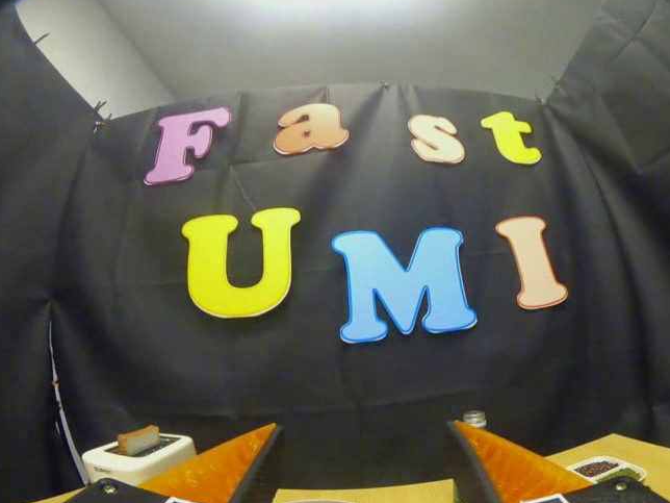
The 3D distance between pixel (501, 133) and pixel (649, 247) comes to 60.0 cm.
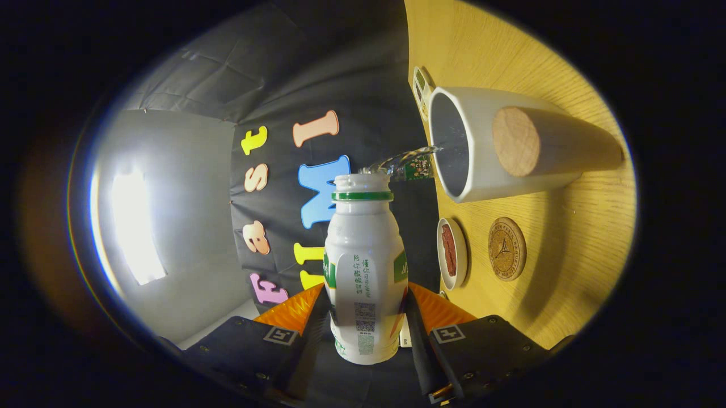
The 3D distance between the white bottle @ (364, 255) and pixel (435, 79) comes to 37.8 cm.
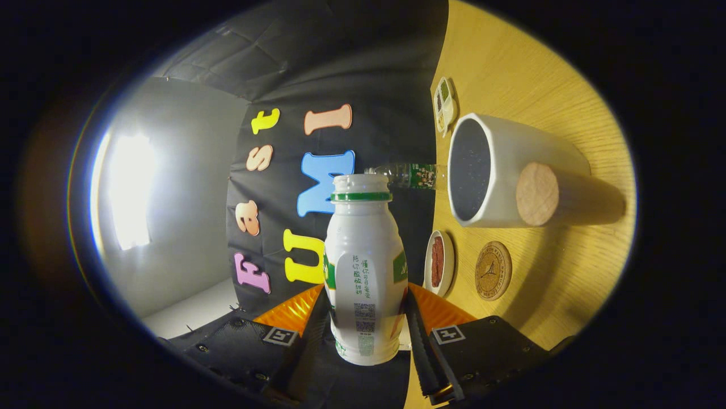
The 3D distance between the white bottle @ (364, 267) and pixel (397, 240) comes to 2.6 cm.
